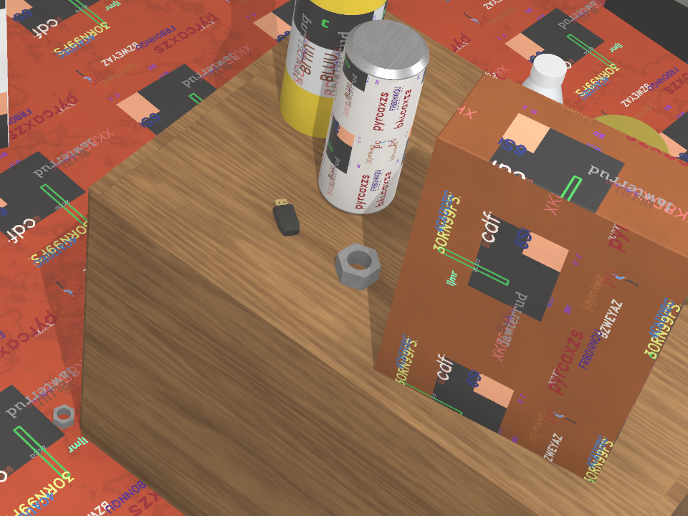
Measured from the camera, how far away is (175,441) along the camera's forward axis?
118.9 cm

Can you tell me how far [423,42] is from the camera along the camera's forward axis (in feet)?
3.302

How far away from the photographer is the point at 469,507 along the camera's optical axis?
0.996m

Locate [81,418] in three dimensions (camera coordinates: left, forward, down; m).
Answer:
(0.207, 1.274, 0.127)

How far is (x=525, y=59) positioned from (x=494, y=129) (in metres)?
0.802

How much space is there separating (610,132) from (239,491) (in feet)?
1.452

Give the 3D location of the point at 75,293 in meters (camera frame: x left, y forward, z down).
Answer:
(0.227, 1.370, 0.030)

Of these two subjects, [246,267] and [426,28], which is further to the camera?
[426,28]

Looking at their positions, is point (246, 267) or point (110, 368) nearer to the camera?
point (246, 267)

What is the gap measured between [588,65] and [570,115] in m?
0.797

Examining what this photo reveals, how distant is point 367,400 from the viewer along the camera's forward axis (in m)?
1.000

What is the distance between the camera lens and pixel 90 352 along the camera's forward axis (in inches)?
46.93

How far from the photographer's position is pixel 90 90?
1525mm

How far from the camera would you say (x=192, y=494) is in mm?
1221

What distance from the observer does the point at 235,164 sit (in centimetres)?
110.1

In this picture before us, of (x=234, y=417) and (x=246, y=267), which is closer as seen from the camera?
(x=246, y=267)

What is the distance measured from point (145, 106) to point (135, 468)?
0.406 metres
